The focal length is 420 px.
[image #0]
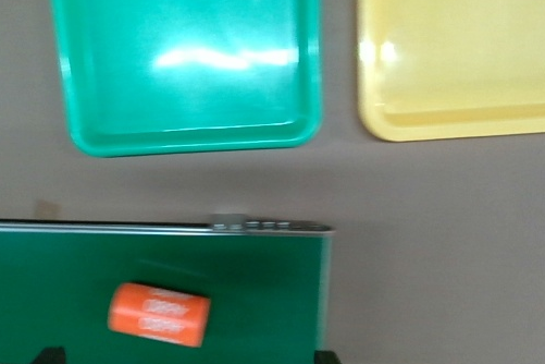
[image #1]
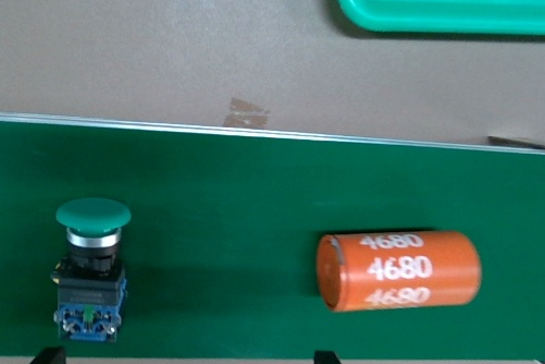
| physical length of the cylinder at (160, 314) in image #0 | 9.0 centimeters |
